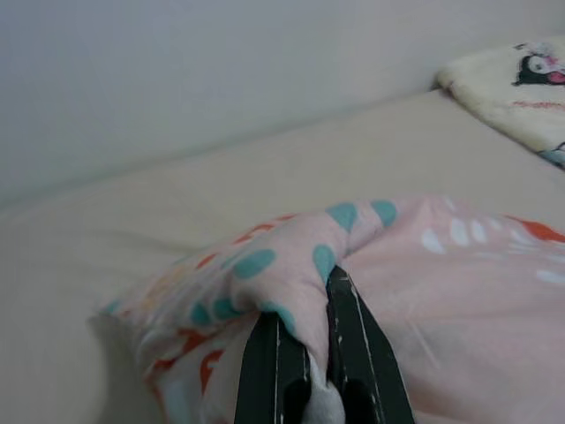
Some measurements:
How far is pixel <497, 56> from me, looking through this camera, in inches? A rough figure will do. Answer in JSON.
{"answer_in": 41}
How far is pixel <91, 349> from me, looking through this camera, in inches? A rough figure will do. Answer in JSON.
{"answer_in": 18}
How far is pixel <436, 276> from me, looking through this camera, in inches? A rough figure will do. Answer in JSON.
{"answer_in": 5}
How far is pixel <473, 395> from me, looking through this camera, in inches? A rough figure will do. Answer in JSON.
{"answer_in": 3}
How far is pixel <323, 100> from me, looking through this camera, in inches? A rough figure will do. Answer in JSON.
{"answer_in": 36}
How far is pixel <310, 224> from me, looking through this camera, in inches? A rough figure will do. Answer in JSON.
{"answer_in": 4}
